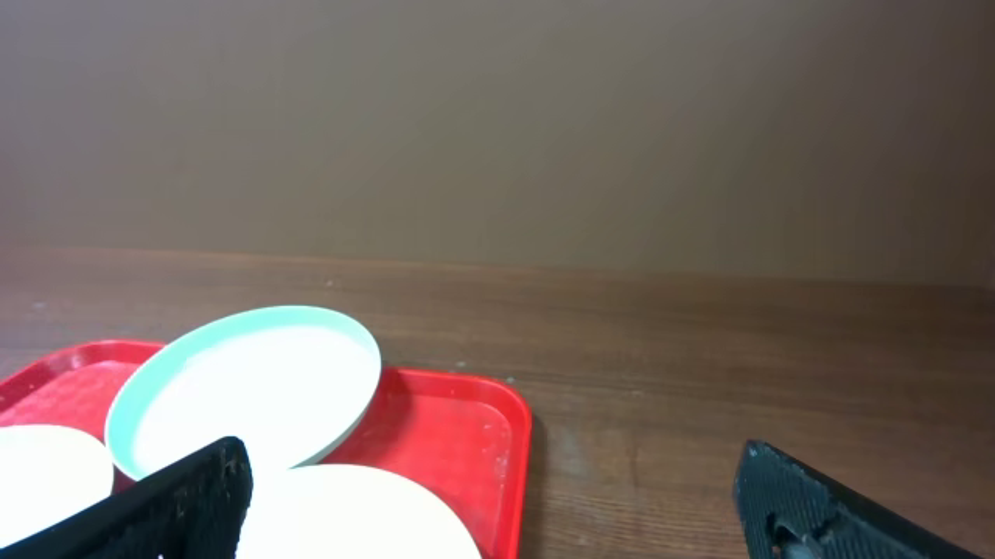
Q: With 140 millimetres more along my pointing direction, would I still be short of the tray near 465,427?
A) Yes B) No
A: A)
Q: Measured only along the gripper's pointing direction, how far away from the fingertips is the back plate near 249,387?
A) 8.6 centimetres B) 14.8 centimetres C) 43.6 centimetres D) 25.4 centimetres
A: D)
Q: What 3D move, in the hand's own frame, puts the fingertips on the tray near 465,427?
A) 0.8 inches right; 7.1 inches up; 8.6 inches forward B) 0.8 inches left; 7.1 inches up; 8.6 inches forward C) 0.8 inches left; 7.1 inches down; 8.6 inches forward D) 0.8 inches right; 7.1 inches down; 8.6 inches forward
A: C)
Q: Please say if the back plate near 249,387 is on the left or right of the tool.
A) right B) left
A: B)
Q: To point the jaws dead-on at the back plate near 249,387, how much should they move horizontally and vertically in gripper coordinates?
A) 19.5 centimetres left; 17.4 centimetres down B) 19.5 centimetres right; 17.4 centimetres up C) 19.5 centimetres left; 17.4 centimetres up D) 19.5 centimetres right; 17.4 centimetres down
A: A)
